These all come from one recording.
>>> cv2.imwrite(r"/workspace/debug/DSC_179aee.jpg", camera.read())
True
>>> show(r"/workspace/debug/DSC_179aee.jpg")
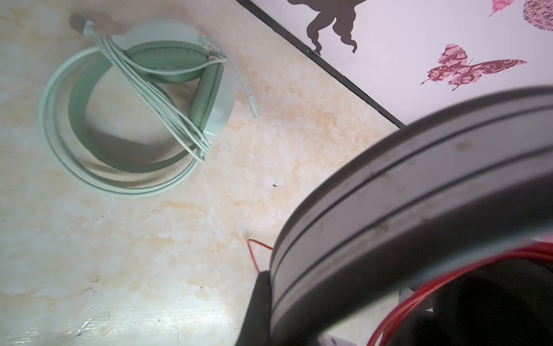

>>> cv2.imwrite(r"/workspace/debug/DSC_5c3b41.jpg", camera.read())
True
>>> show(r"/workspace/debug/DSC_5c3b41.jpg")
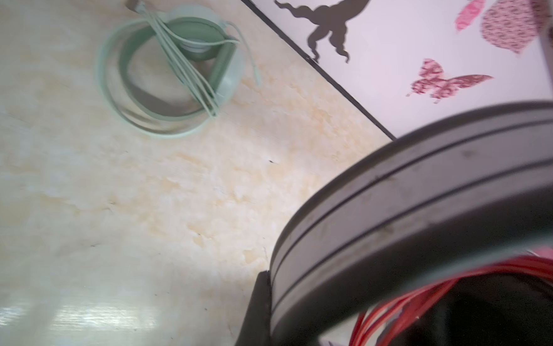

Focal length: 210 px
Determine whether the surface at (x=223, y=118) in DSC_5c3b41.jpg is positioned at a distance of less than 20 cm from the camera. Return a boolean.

false

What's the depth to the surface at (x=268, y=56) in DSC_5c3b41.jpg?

49 cm

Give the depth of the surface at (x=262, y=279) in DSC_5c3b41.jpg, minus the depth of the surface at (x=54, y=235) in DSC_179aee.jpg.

-16 cm

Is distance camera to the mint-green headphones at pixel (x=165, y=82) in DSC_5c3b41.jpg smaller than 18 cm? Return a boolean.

false

